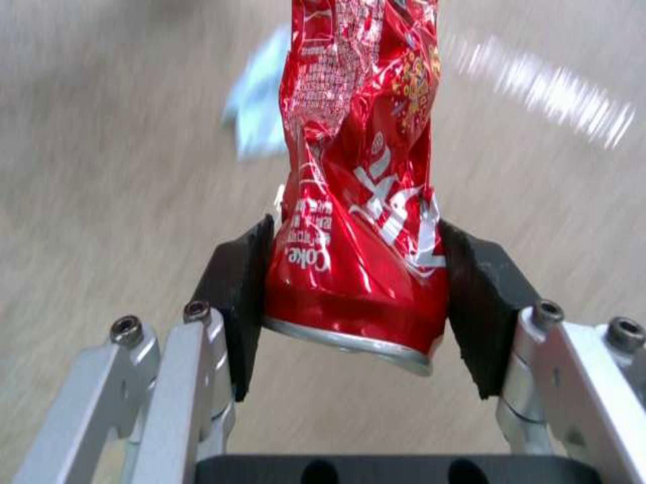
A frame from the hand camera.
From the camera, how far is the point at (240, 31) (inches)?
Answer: Approx. 16.5 inches
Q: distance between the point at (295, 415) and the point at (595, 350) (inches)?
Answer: Approx. 7.6 inches
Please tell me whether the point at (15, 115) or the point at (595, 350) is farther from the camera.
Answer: The point at (15, 115)
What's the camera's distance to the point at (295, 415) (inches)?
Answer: Approx. 8.9 inches
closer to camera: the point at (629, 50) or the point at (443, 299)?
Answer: The point at (443, 299)
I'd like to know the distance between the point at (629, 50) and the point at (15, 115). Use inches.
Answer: Approx. 29.5 inches
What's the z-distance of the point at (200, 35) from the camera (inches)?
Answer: Approx. 16.1 inches
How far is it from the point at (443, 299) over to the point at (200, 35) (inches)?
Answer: Approx. 16.4 inches
